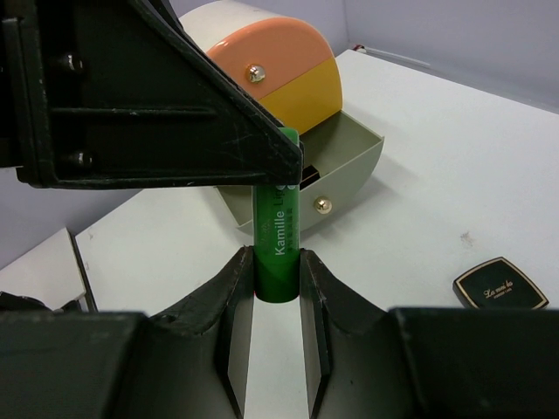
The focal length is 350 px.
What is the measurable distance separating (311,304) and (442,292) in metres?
0.34

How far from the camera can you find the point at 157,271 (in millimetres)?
524

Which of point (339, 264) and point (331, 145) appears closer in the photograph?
point (339, 264)

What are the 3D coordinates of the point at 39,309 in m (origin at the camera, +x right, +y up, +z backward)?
(-0.277, -0.119, -0.398)

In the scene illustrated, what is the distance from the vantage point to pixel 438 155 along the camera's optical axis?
510 mm

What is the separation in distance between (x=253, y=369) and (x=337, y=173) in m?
0.25

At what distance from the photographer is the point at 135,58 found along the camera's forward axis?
4.16 inches

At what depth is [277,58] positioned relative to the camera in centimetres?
39.8

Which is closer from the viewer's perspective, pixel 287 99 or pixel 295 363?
pixel 295 363

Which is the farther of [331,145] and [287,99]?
[331,145]

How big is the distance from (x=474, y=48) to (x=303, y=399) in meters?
0.61

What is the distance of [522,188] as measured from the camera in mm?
436

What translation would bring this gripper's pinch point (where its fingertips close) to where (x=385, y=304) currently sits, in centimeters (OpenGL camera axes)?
(12.5, -8.9, -24.4)

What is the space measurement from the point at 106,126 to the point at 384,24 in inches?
29.85

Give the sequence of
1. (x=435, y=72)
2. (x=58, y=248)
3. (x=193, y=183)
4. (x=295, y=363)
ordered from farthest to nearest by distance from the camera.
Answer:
(x=435, y=72) → (x=58, y=248) → (x=295, y=363) → (x=193, y=183)

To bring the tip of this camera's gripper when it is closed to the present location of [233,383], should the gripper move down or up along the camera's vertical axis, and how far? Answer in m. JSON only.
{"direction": "down", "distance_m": 0.025}

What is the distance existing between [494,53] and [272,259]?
0.62 meters

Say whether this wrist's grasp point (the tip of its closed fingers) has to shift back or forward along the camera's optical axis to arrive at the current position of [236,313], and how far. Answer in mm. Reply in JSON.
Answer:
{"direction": "back", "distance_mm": 56}

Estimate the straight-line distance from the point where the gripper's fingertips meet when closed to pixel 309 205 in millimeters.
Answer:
292

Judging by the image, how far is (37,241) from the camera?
24.89 inches

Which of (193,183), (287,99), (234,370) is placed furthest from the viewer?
(287,99)

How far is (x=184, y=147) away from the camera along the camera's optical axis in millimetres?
114

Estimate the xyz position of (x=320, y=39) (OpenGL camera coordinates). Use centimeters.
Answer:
(5.4, 20.5, -41.5)

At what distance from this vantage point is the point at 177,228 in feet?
1.87

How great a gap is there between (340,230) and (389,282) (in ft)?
0.32

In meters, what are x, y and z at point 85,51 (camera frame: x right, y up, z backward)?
(-0.058, 0.048, -0.104)

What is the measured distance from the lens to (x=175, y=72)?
10.8cm
